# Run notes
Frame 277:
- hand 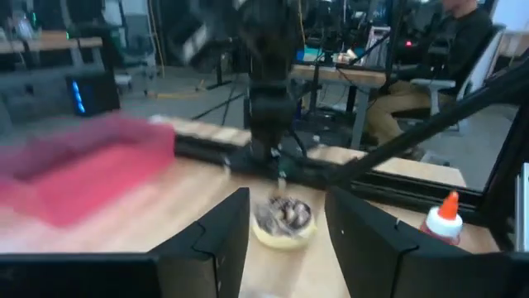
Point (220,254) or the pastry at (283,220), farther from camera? The pastry at (283,220).
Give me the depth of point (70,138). 0.518 m.
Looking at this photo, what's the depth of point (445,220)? 0.253 m.
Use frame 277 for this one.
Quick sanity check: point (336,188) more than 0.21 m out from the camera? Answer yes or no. No.
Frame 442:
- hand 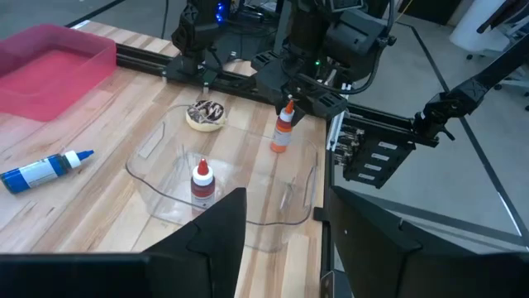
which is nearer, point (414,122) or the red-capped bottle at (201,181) The red-capped bottle at (201,181).
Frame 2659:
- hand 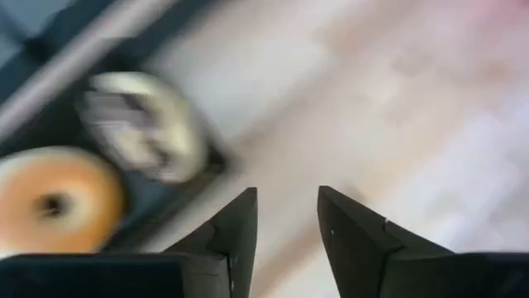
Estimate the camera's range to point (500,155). 0.274 m.
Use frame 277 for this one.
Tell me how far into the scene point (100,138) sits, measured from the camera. 0.578 m.
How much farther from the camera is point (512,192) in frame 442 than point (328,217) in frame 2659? 1.859 m.
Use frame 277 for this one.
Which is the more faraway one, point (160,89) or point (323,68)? Point (160,89).
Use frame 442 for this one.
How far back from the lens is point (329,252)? 0.430 m.
